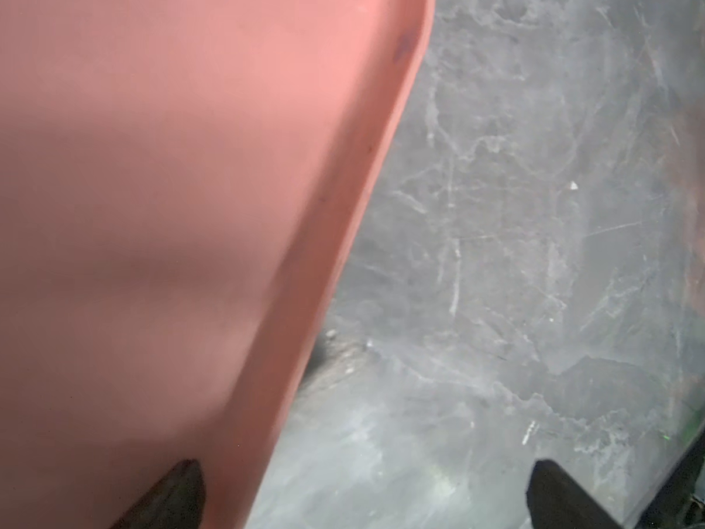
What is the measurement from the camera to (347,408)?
124 mm

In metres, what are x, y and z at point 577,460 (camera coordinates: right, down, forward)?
(0.128, 0.103, 0.218)

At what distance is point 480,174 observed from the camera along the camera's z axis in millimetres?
140

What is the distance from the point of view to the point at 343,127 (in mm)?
109

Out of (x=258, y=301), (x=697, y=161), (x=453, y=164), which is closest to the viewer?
(x=258, y=301)

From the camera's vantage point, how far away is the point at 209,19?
88 mm

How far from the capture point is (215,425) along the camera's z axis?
10.2 centimetres

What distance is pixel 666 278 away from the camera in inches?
9.94

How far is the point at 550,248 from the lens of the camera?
17.3 cm

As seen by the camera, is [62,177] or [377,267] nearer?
[62,177]

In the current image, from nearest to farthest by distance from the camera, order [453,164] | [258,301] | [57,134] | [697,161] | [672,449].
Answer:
[57,134] → [258,301] → [453,164] → [697,161] → [672,449]

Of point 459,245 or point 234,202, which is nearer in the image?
point 234,202

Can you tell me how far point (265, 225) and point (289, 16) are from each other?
4.8cm

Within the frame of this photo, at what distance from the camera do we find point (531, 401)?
183 millimetres

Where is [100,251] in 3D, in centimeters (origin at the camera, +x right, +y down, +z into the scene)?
(-5.2, -0.3, 8.4)

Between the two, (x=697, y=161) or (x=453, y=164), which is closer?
(x=453, y=164)

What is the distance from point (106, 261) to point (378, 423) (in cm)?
9.2

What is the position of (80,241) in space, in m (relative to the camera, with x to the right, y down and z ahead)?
(-0.055, -0.004, 0.082)

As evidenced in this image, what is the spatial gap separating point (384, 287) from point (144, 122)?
0.246ft

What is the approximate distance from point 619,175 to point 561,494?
0.177 meters

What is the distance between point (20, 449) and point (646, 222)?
0.941ft

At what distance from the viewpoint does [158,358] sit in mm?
93

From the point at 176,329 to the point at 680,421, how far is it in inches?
15.49
